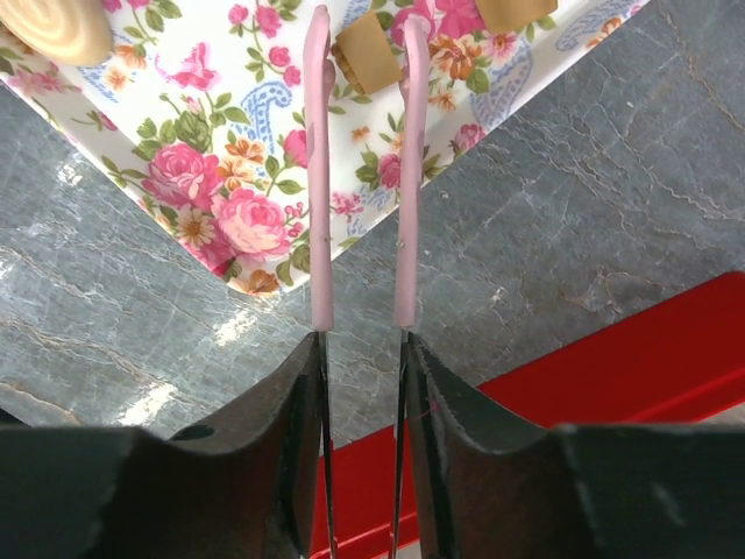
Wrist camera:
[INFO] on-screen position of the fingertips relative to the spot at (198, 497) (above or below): above
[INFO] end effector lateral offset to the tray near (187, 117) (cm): 6 left
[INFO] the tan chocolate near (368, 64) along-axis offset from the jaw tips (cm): 8
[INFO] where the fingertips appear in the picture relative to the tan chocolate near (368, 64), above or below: below
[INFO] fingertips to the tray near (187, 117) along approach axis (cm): 7
